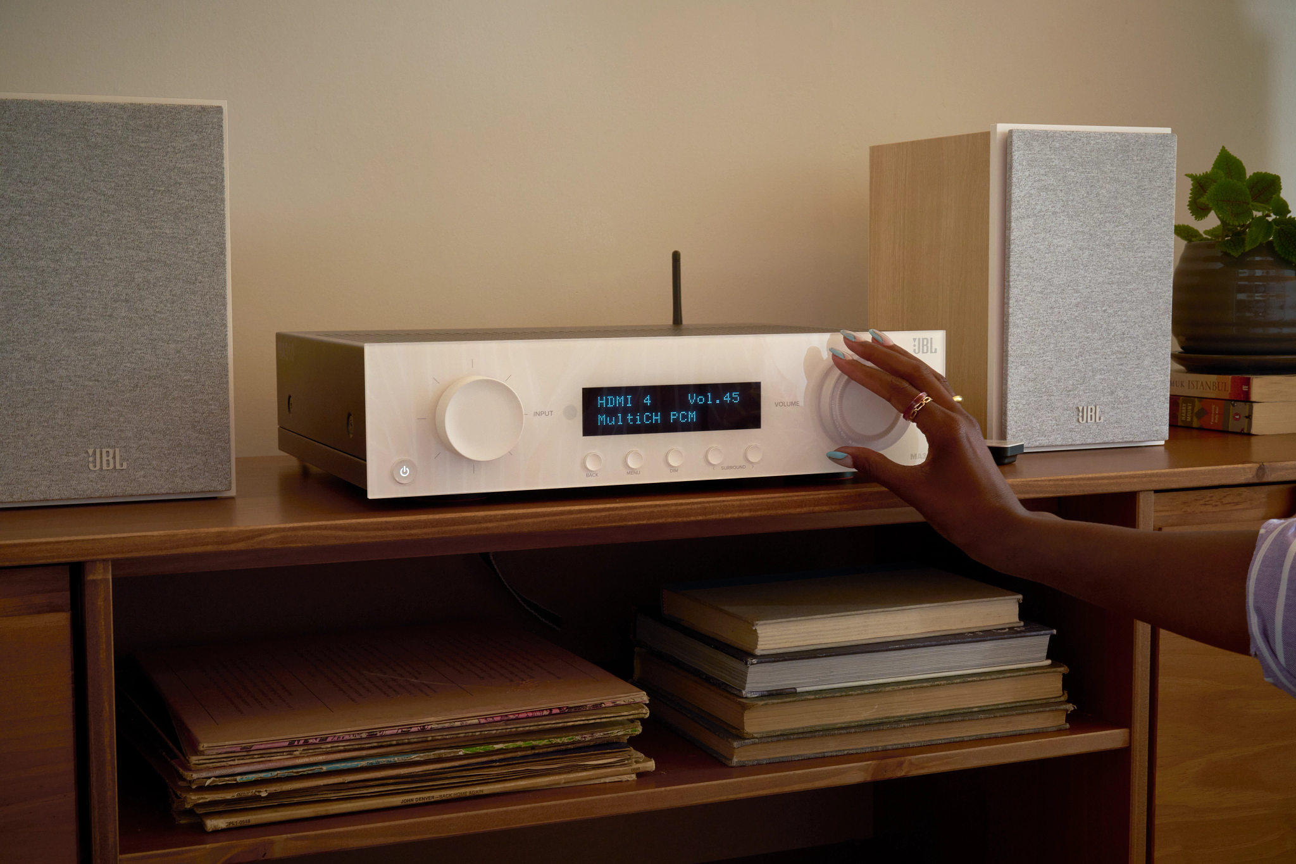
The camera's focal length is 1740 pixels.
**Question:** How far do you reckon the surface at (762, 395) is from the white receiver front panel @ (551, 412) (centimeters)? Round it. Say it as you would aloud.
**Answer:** Sixteen centimetres.

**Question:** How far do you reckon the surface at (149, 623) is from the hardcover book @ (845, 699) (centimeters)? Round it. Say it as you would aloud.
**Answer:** Sixty centimetres.

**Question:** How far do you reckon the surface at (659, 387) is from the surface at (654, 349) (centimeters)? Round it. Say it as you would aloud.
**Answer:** Three centimetres.

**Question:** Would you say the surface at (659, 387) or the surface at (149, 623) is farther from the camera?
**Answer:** The surface at (149, 623).

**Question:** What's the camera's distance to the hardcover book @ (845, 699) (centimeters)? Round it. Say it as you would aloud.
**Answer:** One hundred thirty-two centimetres.

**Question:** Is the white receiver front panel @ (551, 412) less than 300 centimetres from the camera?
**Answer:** Yep.

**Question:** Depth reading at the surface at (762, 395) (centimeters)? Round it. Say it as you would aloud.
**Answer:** One hundred twenty-four centimetres.

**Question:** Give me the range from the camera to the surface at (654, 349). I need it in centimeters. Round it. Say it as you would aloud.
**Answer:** One hundred twenty-two centimetres.

